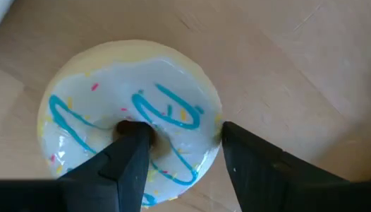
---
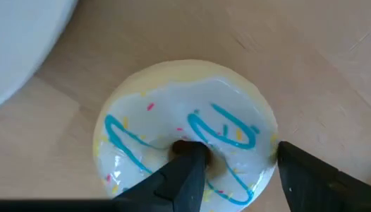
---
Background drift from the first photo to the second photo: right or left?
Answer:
right
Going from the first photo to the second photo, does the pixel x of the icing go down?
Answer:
no
